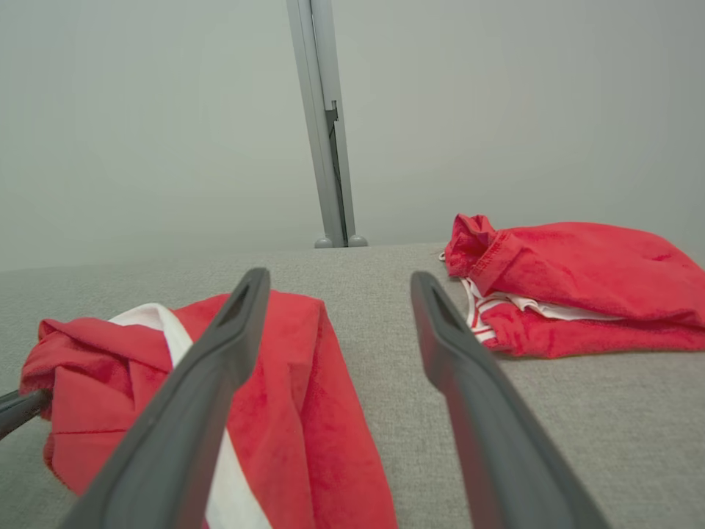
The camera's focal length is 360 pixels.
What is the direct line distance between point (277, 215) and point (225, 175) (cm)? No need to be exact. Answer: It comes to 12 cm.
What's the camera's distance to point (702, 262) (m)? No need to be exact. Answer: Close to 0.33 m.
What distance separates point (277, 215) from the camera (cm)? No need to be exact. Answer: Somewhere near 71 cm.
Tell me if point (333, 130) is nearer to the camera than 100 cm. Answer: Yes
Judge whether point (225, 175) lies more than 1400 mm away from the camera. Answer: No
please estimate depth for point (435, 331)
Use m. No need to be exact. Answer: Close to 0.08 m.
